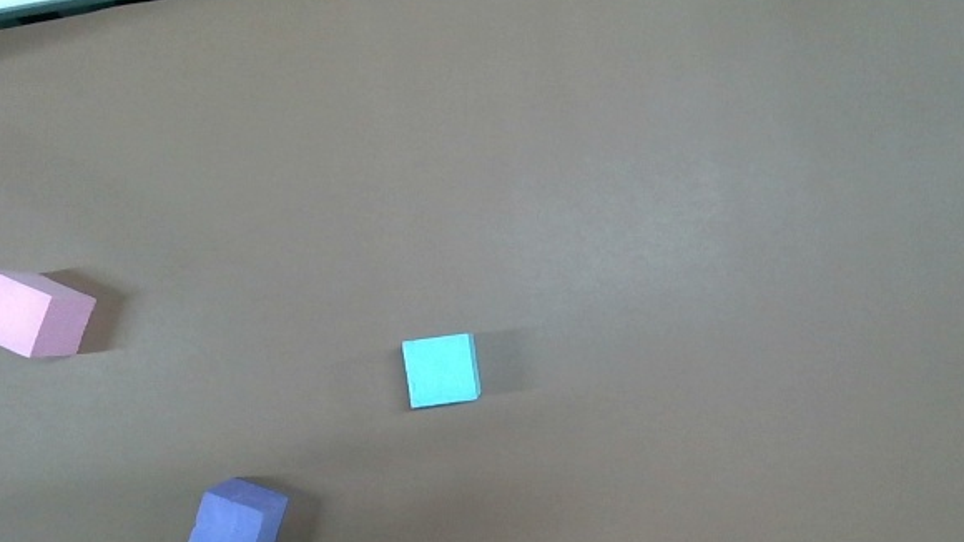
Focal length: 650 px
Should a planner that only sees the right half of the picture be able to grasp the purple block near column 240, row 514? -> no
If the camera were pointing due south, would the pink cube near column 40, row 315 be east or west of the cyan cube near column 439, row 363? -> east
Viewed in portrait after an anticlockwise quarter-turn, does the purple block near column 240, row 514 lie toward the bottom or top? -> bottom
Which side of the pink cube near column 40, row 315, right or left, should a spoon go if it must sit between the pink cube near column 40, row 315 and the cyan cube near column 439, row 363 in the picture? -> right
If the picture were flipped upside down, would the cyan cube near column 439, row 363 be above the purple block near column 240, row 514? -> no
